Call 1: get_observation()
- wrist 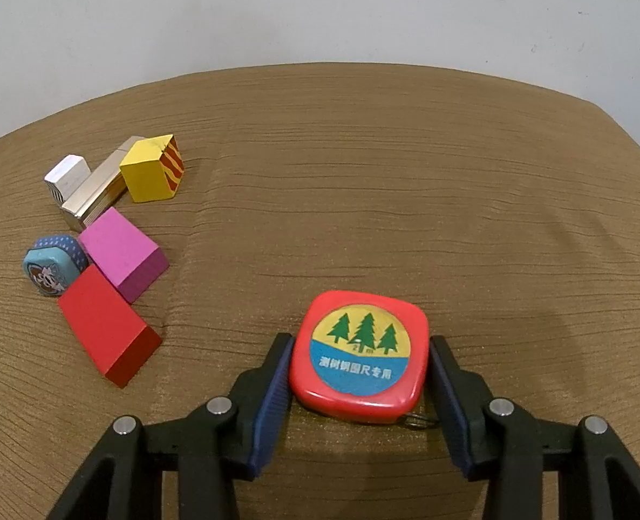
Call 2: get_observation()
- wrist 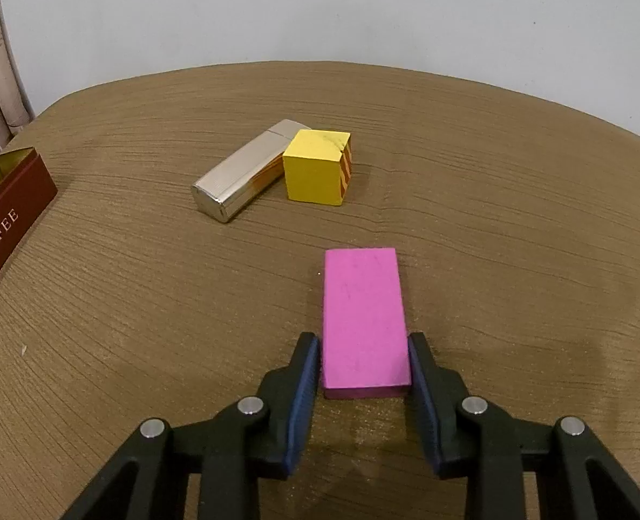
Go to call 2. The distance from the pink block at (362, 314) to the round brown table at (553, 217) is 12.5cm.
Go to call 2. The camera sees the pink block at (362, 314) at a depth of 11.9cm.
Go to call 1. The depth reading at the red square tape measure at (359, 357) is 10.2cm.
